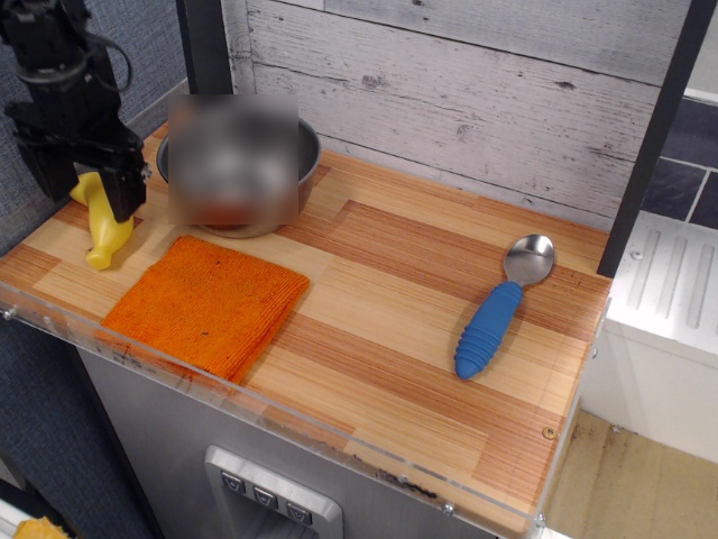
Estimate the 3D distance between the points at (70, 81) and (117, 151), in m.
0.05
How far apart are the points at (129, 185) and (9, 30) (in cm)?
11.1
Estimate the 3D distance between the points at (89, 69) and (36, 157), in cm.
7.8
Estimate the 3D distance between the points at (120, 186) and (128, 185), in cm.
0.7
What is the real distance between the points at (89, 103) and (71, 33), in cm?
4.5
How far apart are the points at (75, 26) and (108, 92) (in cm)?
5.7
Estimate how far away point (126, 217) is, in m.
0.46
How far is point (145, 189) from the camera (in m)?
0.47
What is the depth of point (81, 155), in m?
0.44
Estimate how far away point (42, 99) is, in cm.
41.0
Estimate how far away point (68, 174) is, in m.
0.48
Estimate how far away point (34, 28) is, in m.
0.38
